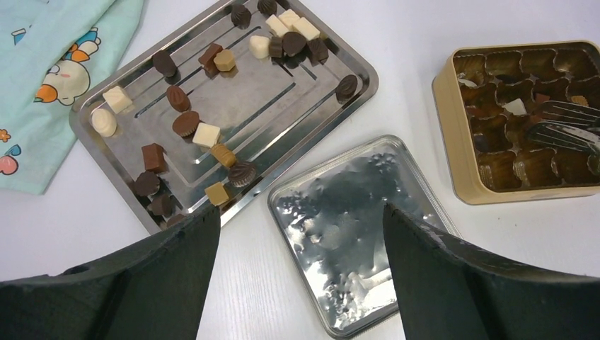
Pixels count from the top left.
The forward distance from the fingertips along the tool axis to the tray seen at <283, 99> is 25cm.
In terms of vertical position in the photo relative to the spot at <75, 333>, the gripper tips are further up.
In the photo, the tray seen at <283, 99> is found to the left of the gripper.
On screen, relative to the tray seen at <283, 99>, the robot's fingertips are lower.
